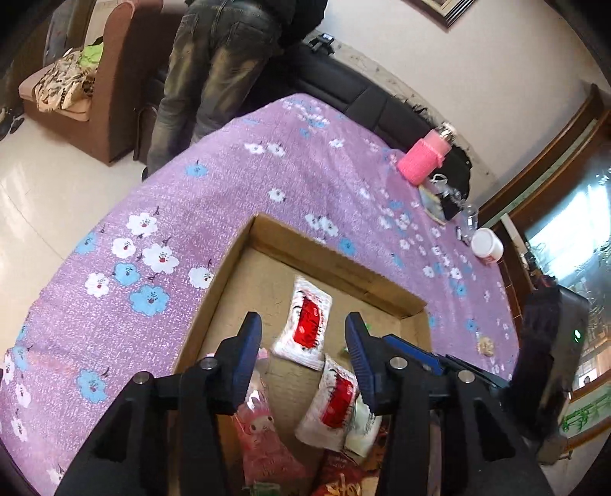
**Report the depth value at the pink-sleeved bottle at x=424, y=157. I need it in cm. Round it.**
Approximately 47 cm

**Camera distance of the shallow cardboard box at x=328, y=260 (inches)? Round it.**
Approximately 8 in

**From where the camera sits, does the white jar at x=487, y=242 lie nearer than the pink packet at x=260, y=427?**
No

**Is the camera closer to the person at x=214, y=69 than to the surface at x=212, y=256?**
No

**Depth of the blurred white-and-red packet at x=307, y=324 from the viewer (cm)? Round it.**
Approximately 17 cm

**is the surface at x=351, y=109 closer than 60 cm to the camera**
No

